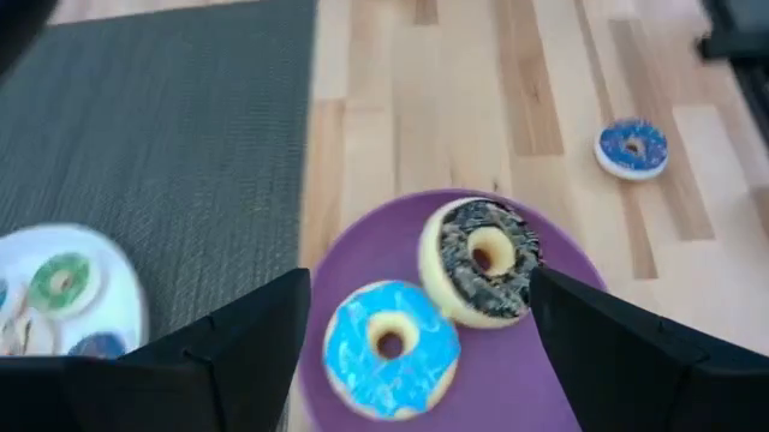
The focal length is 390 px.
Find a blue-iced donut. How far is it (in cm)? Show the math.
Location: (391, 389)
Endpoints: (343, 303), (435, 403)
Size in the image = √((435 - 343)² + (403 - 303)²) = 136 px
Actual size ≈ 7.9 cm
Distance from the camera = focal length × actual size / size in the image = 390 × 7.9 / 136 = 22.7 cm
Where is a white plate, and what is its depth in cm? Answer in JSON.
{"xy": [113, 313], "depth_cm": 28.5}
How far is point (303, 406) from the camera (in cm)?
25.5
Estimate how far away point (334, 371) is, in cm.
22.9
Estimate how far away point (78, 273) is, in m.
0.29
